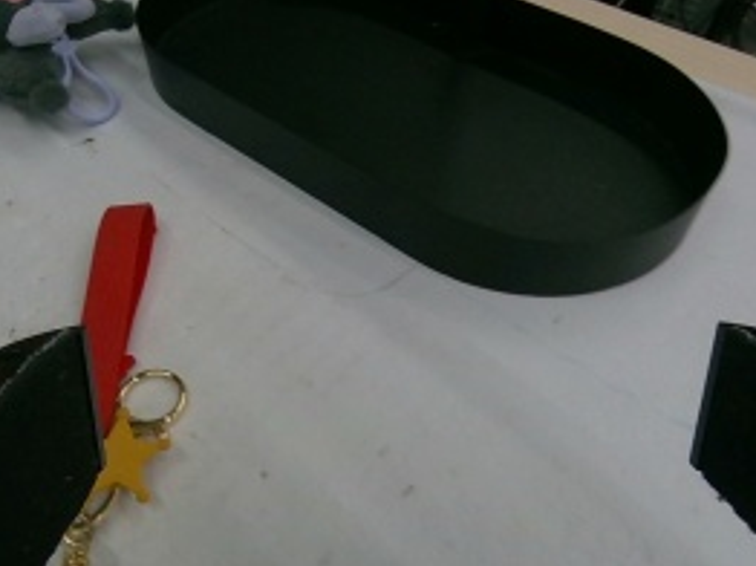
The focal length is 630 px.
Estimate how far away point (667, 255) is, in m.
0.241
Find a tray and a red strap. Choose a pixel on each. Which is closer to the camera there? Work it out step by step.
Tray: pixel (489, 128), depth: about 29.7 cm
Red strap: pixel (128, 223), depth: about 24.3 cm
Compare the depths: 24.3 < 29.7
Closer to the camera: red strap
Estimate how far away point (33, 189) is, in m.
0.277
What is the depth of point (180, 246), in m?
0.254
